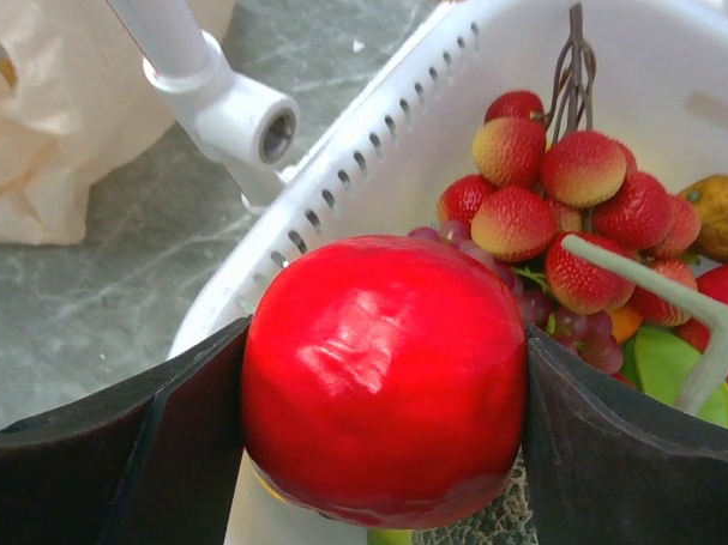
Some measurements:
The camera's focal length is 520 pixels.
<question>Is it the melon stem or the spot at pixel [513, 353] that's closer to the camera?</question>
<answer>Going with the spot at pixel [513, 353].</answer>
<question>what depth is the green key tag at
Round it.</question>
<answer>I can't see the green key tag here.</answer>
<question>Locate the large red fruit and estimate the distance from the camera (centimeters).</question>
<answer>[385, 377], 11 cm</answer>
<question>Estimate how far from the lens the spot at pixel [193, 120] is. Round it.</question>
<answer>About 24 cm from the camera.</answer>
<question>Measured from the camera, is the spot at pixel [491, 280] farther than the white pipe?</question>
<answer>no</answer>
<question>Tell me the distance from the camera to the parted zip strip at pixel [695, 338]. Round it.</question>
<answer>I can't tell, because I don't see any parted zip strip.</answer>
